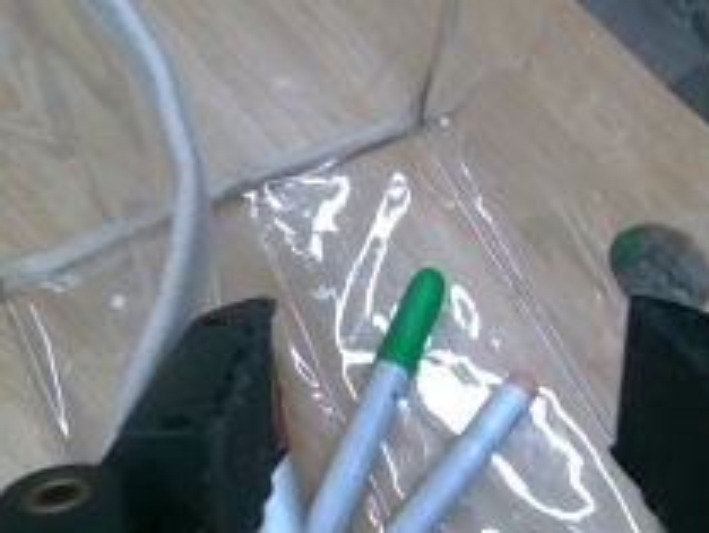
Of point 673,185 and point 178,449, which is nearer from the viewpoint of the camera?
point 178,449

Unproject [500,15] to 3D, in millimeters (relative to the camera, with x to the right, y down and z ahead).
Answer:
(77, -132, 392)

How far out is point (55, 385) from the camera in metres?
0.282

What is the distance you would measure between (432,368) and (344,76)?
15.1 cm

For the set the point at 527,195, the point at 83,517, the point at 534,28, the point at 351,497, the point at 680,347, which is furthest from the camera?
the point at 534,28

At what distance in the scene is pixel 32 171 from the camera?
32.0 centimetres

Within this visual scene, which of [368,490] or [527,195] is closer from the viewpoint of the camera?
[368,490]

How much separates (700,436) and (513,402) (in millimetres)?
222

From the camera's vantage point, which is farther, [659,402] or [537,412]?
[537,412]

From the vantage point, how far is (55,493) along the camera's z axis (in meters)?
0.068

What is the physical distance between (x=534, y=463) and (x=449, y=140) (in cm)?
15.4

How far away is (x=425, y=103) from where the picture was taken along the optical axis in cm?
34.5

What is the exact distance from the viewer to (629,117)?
0.372m

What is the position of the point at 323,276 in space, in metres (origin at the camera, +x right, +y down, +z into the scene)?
(-0.012, 0.005, 0.314)

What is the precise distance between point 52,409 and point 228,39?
0.626 ft

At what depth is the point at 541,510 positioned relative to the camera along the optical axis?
11.06 inches

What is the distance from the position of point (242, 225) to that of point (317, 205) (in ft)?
0.112

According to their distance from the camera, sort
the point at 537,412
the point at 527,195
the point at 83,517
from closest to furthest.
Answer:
the point at 83,517 < the point at 537,412 < the point at 527,195

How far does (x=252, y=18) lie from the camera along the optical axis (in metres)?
0.370

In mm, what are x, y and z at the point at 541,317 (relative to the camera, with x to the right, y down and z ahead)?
(81, 22, 317)

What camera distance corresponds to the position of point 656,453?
0.088 metres

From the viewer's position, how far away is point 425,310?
0.981 feet

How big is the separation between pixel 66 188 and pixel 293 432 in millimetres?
142
